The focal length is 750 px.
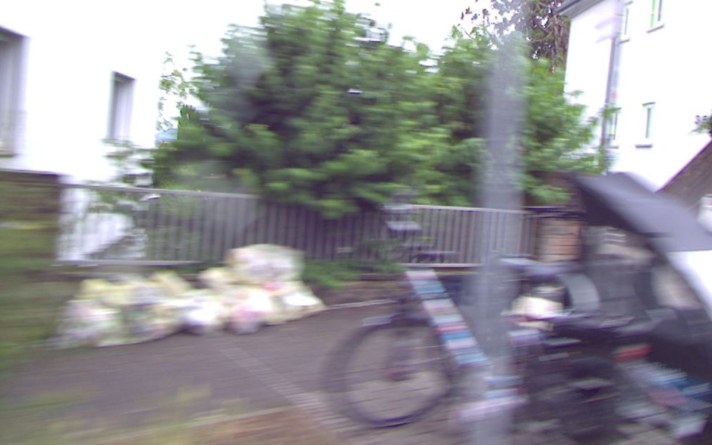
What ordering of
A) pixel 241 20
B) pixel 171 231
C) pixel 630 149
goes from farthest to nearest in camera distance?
1. pixel 630 149
2. pixel 241 20
3. pixel 171 231

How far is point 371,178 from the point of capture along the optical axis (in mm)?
6929

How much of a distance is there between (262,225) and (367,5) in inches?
97.7

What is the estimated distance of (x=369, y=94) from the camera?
7599mm

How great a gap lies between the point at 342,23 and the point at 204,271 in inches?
107

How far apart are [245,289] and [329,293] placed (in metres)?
0.95

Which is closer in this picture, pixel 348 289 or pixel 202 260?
pixel 202 260

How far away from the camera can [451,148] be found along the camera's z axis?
8.39m

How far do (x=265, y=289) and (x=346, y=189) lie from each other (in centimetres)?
126

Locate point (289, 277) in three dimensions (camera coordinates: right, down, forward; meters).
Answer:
(-0.59, 0.46, 6.66)

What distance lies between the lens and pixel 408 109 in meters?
8.24

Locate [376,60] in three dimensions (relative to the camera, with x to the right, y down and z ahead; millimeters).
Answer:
(210, -1603, 7601)

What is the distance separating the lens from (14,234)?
7.95 feet

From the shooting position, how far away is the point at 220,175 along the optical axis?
22.9ft

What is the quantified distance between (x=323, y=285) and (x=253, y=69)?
221 centimetres

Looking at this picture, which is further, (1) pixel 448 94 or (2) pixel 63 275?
(1) pixel 448 94

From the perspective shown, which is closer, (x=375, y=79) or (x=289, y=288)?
(x=289, y=288)

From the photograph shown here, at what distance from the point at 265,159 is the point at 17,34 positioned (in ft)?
13.8

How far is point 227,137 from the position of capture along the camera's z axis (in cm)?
726

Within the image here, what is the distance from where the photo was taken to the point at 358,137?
23.7 feet

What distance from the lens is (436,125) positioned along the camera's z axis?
7.66 m

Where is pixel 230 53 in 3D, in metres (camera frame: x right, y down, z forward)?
(-1.24, -1.61, 7.28)

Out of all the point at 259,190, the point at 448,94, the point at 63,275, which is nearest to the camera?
the point at 63,275
